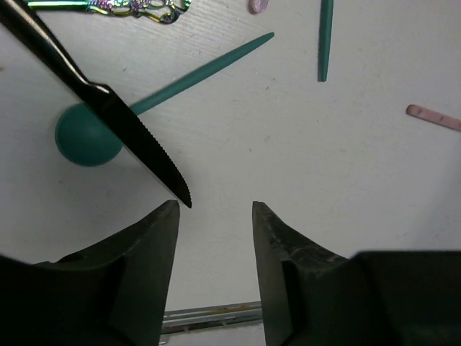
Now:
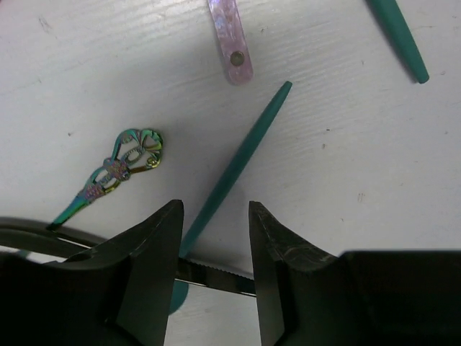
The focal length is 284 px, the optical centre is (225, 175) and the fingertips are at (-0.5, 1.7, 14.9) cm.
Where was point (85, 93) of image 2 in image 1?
out of view
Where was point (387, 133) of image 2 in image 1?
[296, 102]
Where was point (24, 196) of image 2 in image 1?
out of view
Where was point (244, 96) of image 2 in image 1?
[250, 22]
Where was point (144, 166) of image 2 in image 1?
[158, 17]
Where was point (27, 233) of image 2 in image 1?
out of view
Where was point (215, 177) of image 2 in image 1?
[199, 63]
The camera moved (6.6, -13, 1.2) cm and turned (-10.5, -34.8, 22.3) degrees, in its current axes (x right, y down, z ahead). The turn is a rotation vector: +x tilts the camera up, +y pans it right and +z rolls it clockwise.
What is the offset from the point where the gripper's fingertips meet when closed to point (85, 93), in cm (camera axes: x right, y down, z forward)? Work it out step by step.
Match in image 1: out of view, so can't triangulate
Depth ≈ 14.0 cm
Right of the camera = (x − centre x) × depth ÷ focal length = (85 − 225) × 14.0 ÷ 284 = -6.9 cm
Down from the camera = (y − centre y) × depth ÷ focal length = (93 − 175) × 14.0 ÷ 284 = -4.0 cm
Offset = (right, down, depth) − fingertips = (-6.9, -4.0, 14.0) − (-0.5, 1.7, 14.9) = (-6.4, -5.7, -0.9) cm
Between the fingers? no
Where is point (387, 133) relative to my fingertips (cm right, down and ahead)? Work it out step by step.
Match in image 1: (296, 102)
Lens distortion: small
With the camera's turn undone = (296, 102) rotated by (10.5, 34.8, -22.3) degrees = (489, -84)
Shift in y = -84 − 133 = -217 px
Pixels from centre = -84 − 175 = -259 px
Depth = (focal length × move down − pixels from centre × move ahead) ÷ shift = (284 × (-13) − (-259) × 1.2) ÷ (-217) = (-3692 − (-310.8)) ÷ (-217) = -3381.2 ÷ (-217) = 15.6 cm
Right of the camera = (x − centre x) × depth ÷ focal length = (387 − 225) × 15.6 ÷ 284 = 8.9 cm
Down from the camera = (y − centre y) × depth ÷ focal length = (133 − 175) × 15.6 ÷ 284 = -2.3 cm
Offset = (right, down, depth) − fingertips = (8.9, -2.3, 15.6) − (-0.5, 1.7, 14.9) = (9.4, -4.0, 0.7) cm
Between the fingers? no
